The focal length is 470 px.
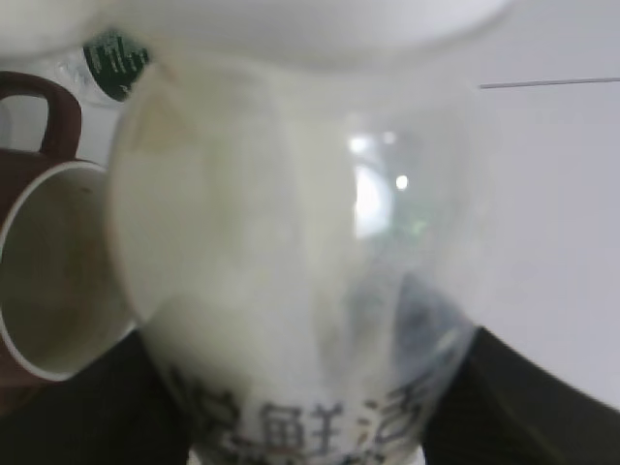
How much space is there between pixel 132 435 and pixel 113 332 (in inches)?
4.90

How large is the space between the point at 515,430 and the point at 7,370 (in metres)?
0.138

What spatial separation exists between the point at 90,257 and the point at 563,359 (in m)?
0.327

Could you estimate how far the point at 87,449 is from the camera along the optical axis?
0.189 feet

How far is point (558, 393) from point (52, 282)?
0.184 metres

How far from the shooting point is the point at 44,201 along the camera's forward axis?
18.7 centimetres

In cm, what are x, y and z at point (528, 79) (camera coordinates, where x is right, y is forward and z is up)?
(17.9, 39.6, 11.1)

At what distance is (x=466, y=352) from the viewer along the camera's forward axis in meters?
0.083

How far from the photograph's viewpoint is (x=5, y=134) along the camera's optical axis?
0.696 ft

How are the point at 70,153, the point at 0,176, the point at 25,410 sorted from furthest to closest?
1. the point at 70,153
2. the point at 0,176
3. the point at 25,410

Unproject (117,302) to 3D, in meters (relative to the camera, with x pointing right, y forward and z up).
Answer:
(-0.078, 0.193, -0.036)

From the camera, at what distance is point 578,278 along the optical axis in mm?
367

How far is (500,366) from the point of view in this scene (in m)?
0.078

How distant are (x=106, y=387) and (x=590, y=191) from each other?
39.9 cm

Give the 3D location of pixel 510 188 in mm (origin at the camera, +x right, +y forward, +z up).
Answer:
(159, 385, 21)

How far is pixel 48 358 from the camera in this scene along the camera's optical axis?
0.519 ft

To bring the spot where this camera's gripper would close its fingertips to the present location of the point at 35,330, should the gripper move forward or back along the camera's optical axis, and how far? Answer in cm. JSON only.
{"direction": "forward", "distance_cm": 5.0}

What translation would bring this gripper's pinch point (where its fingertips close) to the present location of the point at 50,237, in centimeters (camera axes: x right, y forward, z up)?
(-10.5, 7.3, 1.6)

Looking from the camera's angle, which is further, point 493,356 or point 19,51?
point 19,51

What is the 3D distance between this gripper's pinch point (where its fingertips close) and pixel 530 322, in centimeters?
29.3

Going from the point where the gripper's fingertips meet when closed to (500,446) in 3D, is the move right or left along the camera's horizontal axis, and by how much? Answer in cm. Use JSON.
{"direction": "right", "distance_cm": 2.6}

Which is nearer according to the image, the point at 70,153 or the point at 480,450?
the point at 480,450

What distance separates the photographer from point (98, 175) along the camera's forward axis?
17.5 centimetres

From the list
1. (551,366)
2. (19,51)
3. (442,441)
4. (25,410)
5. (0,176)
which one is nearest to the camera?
(25,410)

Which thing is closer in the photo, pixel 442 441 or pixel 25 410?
pixel 25 410

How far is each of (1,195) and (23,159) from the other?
0.65 inches

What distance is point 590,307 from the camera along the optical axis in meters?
0.361
